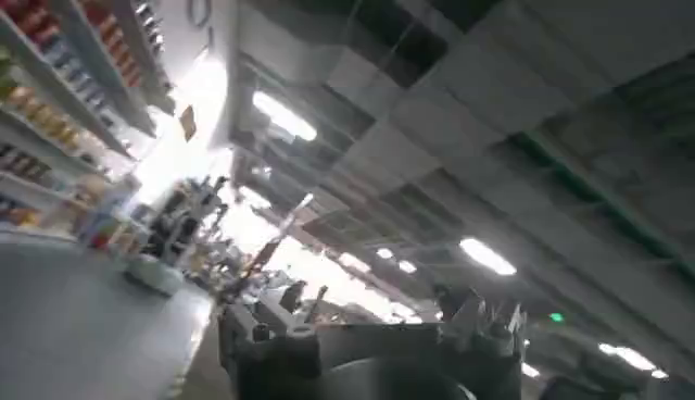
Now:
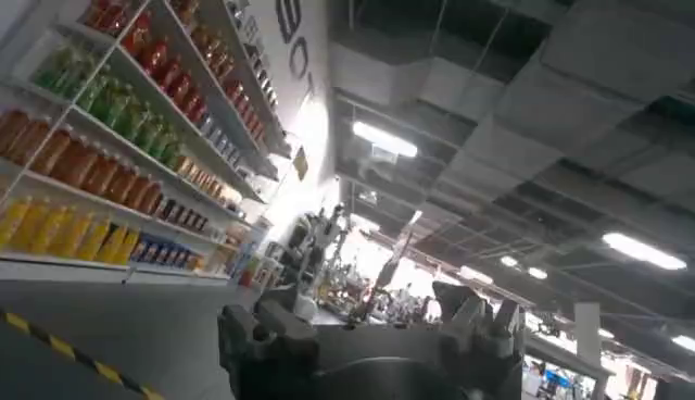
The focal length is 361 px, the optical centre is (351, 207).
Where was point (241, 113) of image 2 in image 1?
[110, 49]
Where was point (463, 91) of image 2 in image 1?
[366, 86]
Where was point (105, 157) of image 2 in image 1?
out of view
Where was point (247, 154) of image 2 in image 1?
[115, 100]
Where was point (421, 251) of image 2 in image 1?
[309, 234]
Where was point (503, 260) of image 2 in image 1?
[381, 251]
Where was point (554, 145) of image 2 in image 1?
[435, 154]
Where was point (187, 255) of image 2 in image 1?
[11, 207]
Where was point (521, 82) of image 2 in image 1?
[417, 90]
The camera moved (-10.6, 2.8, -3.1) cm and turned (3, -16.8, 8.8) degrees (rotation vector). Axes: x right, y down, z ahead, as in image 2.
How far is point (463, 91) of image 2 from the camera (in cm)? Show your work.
Match in image 1: (366, 86)
Lens distortion: small
Without the rotation = (366, 86) rotated by (-3, 16.8, -8.8) degrees = (456, 92)
Shift in x = 456 − 463 = -7 px, too small to triangulate
Estimated depth ≈ 524.0 cm
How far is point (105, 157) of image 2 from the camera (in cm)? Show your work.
Match in image 1: out of view, so can't triangulate
Estimated depth ≈ 169.2 cm
